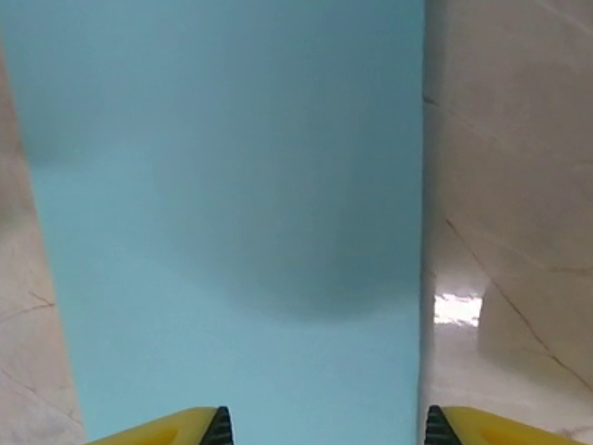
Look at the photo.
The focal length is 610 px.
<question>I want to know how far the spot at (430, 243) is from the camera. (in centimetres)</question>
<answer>9.8 centimetres, roughly.</answer>
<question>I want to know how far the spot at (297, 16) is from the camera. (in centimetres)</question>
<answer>9.4 centimetres, roughly.</answer>
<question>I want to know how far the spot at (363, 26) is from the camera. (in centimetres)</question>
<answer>8.9 centimetres, roughly.</answer>
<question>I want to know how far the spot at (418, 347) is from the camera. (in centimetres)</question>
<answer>10.8 centimetres, roughly.</answer>
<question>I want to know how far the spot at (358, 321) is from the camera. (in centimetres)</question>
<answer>11.2 centimetres, roughly.</answer>
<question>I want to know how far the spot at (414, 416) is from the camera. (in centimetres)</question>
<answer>11.5 centimetres, roughly.</answer>
